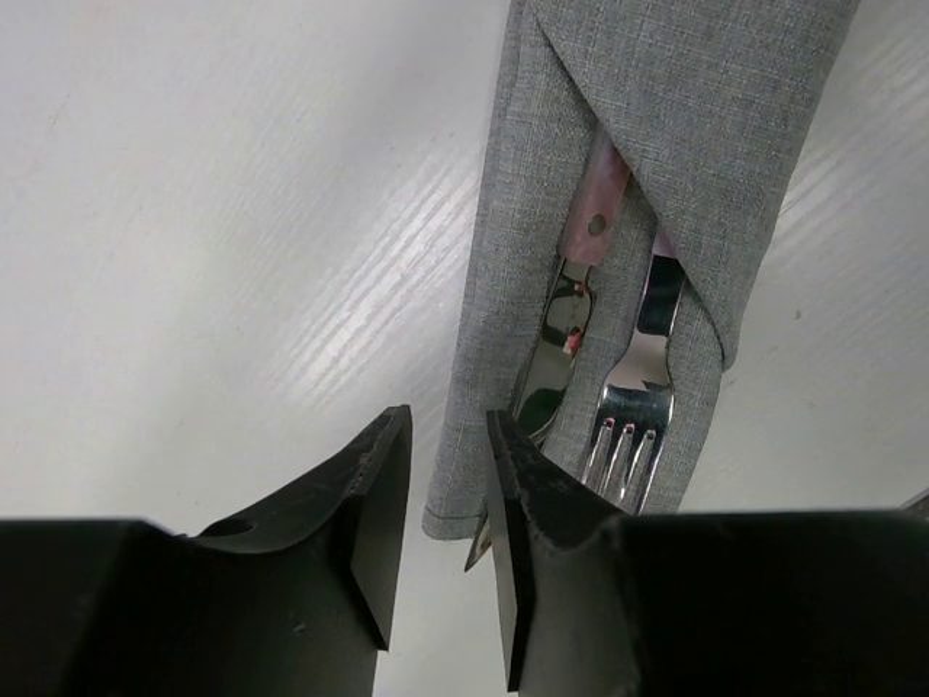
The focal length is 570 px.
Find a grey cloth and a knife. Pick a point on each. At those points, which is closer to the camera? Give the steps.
Grey cloth: at (704, 87), depth: about 14.5 cm
Knife: at (585, 238), depth: about 16.7 cm
Compare the depths: 14.5 < 16.7
Closer: grey cloth
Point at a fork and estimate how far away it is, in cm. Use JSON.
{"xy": [636, 398], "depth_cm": 18.2}
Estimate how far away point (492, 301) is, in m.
0.174
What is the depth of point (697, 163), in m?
0.151
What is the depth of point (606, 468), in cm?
19.1
